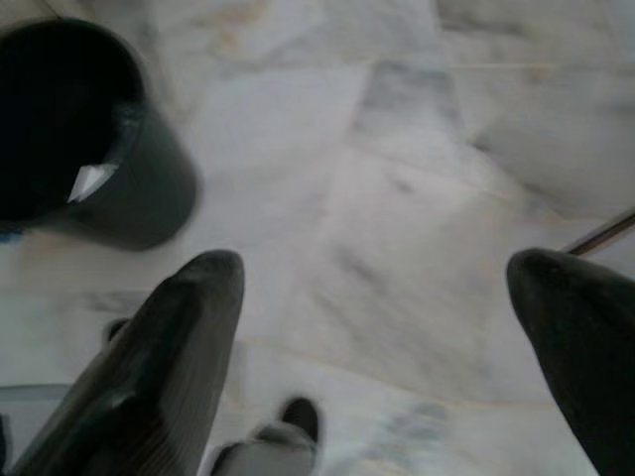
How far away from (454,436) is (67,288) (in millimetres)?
731

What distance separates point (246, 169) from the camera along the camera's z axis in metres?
0.749

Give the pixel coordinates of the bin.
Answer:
[84, 135]

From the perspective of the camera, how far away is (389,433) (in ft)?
2.072

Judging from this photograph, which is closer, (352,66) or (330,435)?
(330,435)

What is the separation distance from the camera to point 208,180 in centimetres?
74.7

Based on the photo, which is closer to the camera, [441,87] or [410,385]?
[410,385]

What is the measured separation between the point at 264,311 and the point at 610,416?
2.000 feet

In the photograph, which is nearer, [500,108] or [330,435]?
[330,435]

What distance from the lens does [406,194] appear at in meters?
0.707

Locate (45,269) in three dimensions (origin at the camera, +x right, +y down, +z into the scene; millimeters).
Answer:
(-522, 70, 771)

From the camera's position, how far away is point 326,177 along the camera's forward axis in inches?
28.48

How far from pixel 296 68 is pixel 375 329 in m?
0.520

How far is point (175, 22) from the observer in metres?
0.825

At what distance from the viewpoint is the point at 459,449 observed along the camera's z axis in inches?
24.43

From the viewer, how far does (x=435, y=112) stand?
761 millimetres

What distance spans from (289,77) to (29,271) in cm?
62.8

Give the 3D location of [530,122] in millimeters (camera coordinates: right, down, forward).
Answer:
(432, -223, 810)
